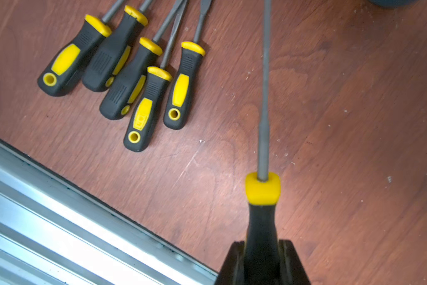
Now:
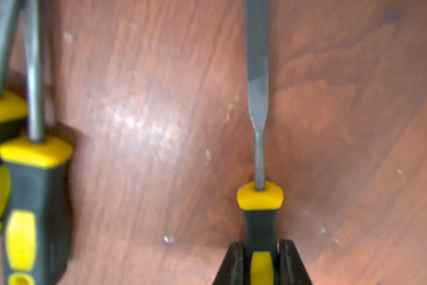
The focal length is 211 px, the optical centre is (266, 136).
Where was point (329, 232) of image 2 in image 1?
[290, 156]
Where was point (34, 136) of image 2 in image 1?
[162, 66]
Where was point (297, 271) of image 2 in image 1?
on the gripper
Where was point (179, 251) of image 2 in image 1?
[206, 150]
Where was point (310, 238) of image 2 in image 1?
[279, 158]
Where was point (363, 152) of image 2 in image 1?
[310, 110]
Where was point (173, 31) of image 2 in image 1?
[231, 35]
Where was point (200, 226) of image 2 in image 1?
[221, 136]
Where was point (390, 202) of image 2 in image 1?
[324, 144]
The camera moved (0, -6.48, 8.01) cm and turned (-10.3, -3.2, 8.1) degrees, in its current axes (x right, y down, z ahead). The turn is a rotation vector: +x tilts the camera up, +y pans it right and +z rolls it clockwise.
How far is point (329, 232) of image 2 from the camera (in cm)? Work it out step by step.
Same point in image 1: (290, 156)
Lens distortion: small, but non-square pixels can throw off triangulation
Depth by eye ≈ 10.4 cm
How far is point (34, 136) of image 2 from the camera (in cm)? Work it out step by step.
Same point in image 1: (162, 66)
Lens distortion: small, but non-square pixels can throw off triangulation
Depth by eye ≈ 7.1 cm
